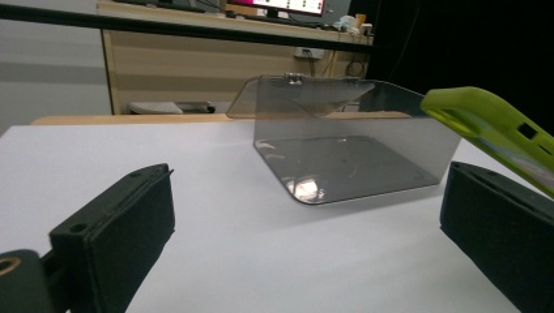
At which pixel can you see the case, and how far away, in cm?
[490,123], 15.7 cm

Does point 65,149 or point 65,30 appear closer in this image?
point 65,149

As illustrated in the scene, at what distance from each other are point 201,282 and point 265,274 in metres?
0.05

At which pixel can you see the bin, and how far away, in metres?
(346, 150), 0.280 metres

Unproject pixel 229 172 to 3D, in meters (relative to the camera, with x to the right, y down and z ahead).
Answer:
(-0.058, 0.020, 0.337)

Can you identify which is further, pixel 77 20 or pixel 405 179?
pixel 77 20

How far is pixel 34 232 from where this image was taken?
0.22 meters

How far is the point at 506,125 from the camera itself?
0.15m

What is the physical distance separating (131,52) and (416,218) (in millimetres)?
1364

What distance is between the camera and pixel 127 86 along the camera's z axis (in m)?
1.33

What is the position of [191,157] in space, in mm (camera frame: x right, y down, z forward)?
(-109, 1, 358)

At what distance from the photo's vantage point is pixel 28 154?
315 millimetres

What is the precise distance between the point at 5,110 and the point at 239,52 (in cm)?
103.0

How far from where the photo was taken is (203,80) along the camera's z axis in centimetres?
145.1

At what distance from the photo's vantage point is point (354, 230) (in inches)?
10.77

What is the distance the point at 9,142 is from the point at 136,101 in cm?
114.4

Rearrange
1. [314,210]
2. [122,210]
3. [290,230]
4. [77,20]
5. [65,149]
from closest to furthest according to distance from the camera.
[122,210]
[290,230]
[314,210]
[65,149]
[77,20]

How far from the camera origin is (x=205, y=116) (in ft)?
1.78

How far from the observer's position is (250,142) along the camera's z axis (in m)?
0.42
